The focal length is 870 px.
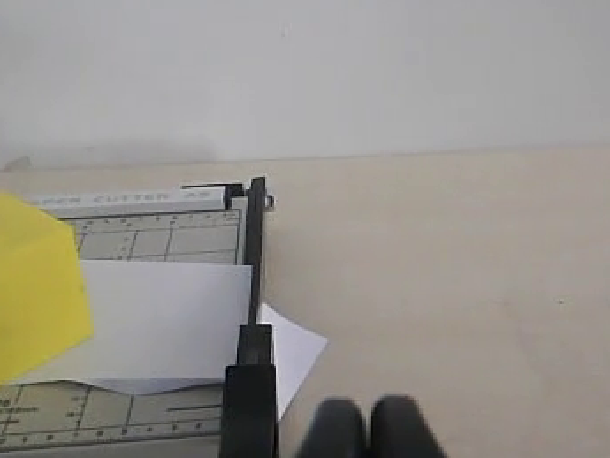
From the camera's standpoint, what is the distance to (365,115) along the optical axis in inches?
27.14

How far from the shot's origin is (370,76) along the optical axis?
672 mm

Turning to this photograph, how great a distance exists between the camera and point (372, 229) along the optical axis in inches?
23.63

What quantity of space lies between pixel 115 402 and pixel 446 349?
181mm

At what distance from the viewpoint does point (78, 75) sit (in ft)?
2.216

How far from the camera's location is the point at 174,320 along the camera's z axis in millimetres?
450

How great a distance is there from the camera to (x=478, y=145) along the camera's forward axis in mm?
702

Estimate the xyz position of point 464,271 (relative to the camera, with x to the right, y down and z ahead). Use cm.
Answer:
(10.1, 2.7, 54.7)

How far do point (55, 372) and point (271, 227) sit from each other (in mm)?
223

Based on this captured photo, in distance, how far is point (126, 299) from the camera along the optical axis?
469mm

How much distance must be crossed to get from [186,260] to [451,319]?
15.6 centimetres

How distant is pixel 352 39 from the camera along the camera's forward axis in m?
0.656

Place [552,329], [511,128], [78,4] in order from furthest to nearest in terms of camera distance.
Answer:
[511,128]
[78,4]
[552,329]

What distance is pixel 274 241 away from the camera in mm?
593

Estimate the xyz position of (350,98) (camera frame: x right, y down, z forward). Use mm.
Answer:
(36, -103, 681)

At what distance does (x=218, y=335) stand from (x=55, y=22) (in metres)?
0.328

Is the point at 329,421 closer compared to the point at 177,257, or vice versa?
the point at 329,421

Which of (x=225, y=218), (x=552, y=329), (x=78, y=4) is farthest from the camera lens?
(x=78, y=4)

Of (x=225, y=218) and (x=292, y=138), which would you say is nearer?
(x=225, y=218)

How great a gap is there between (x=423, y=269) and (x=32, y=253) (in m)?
0.246

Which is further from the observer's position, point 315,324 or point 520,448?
point 315,324

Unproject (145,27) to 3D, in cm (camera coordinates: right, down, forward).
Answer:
(-11.7, -14.9, 65.5)

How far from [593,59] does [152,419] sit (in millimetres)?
451
